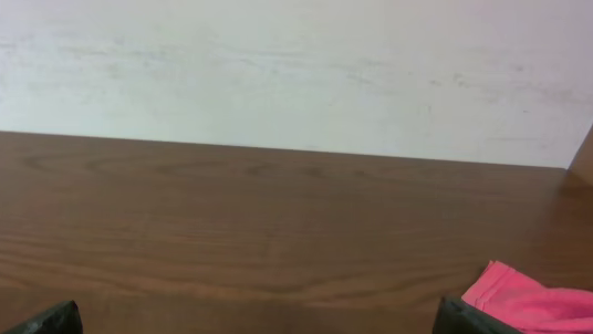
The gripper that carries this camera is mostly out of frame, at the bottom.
At what distance from the camera does the garment at (x=561, y=315) appear (cm)?
30.2
Left/right offset of the garment at (x=561, y=315) with respect to the end effector (cm)? Positive means right.
25.9
